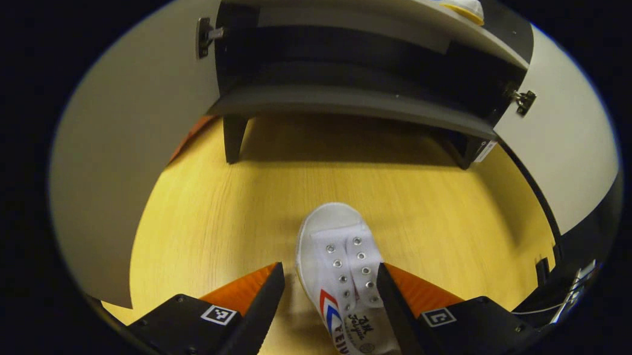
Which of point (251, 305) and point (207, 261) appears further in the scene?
point (207, 261)

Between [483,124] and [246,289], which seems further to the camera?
[483,124]

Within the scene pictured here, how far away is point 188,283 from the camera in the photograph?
15.3cm

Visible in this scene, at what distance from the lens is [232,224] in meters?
0.215

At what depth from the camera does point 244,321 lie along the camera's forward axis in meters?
0.068

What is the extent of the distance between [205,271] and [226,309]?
0.427 ft

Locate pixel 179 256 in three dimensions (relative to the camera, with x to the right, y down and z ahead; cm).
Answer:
(-17.1, 10.4, 17.4)

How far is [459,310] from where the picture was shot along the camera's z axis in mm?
53

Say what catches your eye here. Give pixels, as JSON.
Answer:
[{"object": "white lace-less sneaker", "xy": [344, 283]}]

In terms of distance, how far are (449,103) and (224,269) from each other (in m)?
0.454

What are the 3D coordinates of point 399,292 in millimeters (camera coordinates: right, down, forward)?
(52, 83, 94)

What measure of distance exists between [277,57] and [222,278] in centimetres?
46.4

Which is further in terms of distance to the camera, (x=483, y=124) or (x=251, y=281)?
(x=483, y=124)

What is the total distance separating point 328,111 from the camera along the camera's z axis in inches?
8.03

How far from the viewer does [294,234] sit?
21.3cm

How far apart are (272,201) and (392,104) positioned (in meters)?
0.211

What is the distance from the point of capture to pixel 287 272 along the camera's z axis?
180 millimetres

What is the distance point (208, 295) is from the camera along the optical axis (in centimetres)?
8.7
